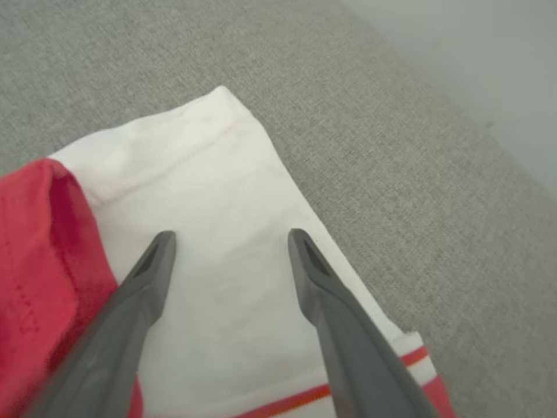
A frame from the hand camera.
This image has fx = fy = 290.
Query: Range to the surface at (144, 98)?
Result: 11.9 centimeters
Query: depth of the white sleeve near (219, 191)
Result: 11.2 centimeters
Query: what depth is the surface at (216, 126) at
Result: 12.1 centimeters
Query: How much is the distance from the white sleeve near (219, 191) to the surface at (148, 152)?
Result: 3.3 centimeters
Query: does the surface at (148, 152) sit further than 27 centimeters away from the lens
Result: nope
Query: How far apart are the surface at (516, 327) and the surface at (144, 98) in real space, point to point?
Result: 17.6 centimeters
Query: What's the camera's distance to the surface at (379, 259)?
Result: 11.3 centimeters
Query: Tell me the distance from the camera to the surface at (132, 211).
Result: 10.3 centimeters
